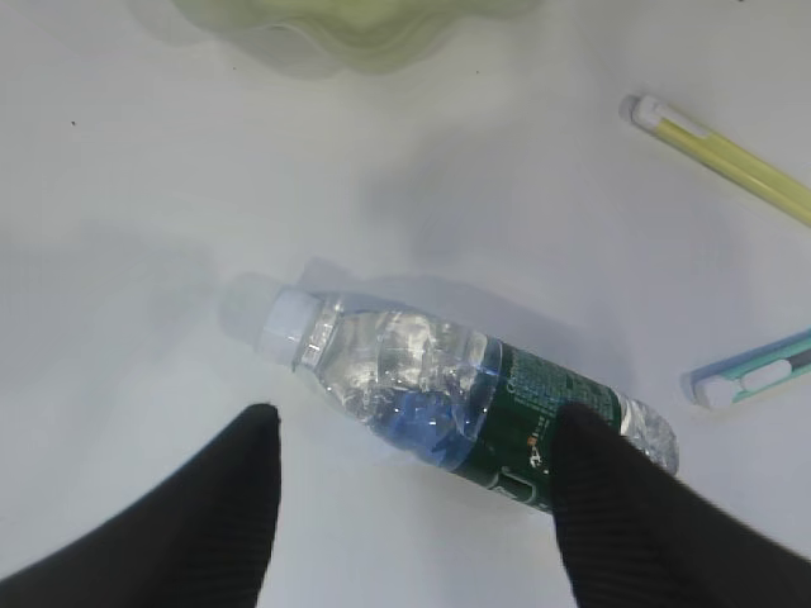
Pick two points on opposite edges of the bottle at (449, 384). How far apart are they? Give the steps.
Physical size ~ 5.6 cm
Edge pixels: (419, 456), (473, 330)
Apparent size = sqrt((473 - 419)**2 + (456 - 330)**2) = 137 px
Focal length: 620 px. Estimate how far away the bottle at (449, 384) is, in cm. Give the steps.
Depth = focal length * physical size / apparent size = 620 * 5.6 / 137 = 25.3 cm
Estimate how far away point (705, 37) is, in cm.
34.0
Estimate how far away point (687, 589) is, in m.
0.068
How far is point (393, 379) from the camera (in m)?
0.251
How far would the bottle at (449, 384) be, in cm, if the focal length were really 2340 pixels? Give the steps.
Depth = focal length * physical size / apparent size = 2340 * 5.6 / 137 = 95.6 cm
